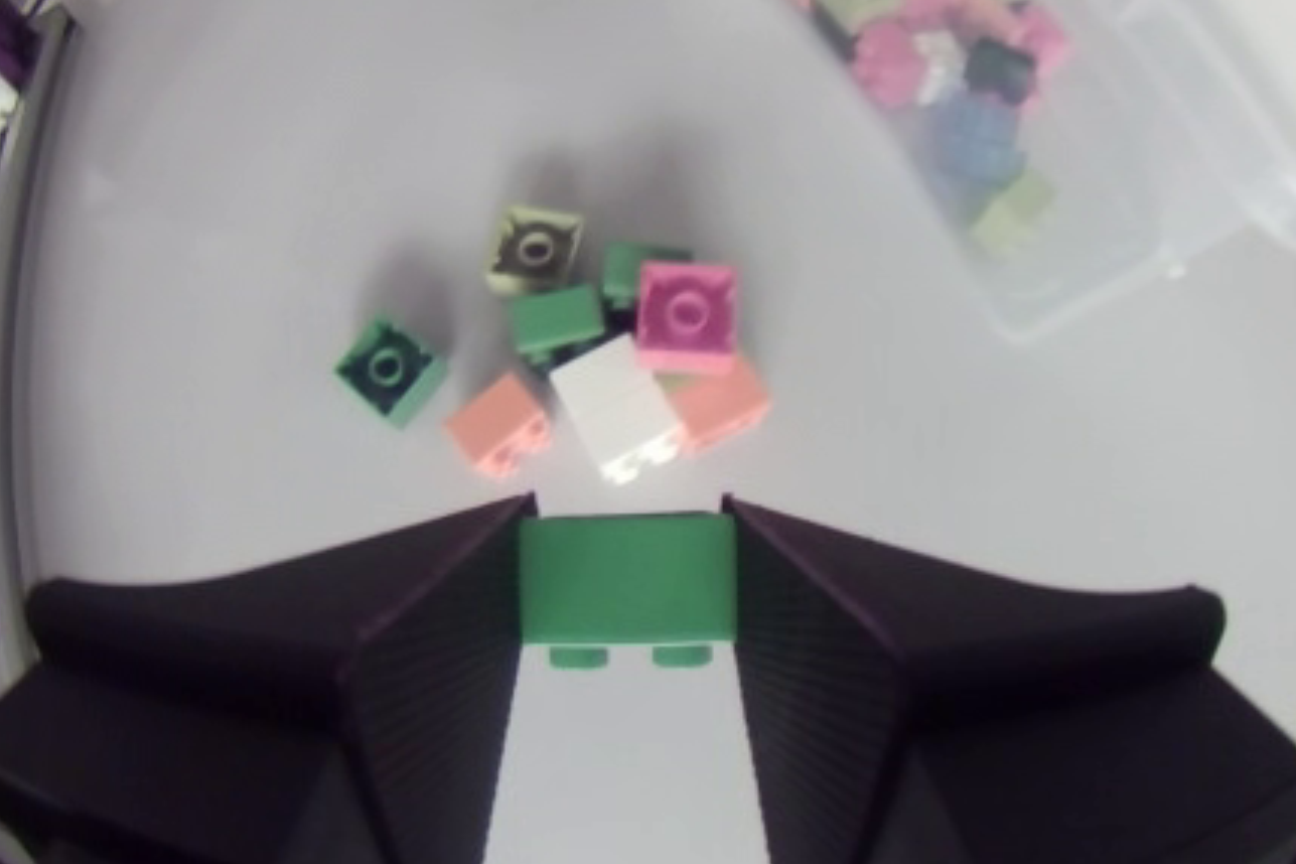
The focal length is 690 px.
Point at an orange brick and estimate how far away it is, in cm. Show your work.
Position in the image: (499, 427)
Edges: (466, 457), (536, 400)
Apparent size = √((536 - 466)² + (457 - 400)²) = 90 px
Real size ≈ 3.1 cm
Distance = focal length · real size / apparent size = 690 · 3.1 / 90 = 23.8 cm
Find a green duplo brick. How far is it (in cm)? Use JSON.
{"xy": [620, 267], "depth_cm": 24.9}
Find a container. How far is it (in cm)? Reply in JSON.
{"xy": [1185, 46], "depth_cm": 11.3}
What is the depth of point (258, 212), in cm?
29.6
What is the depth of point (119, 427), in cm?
25.9
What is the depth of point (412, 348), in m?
0.26
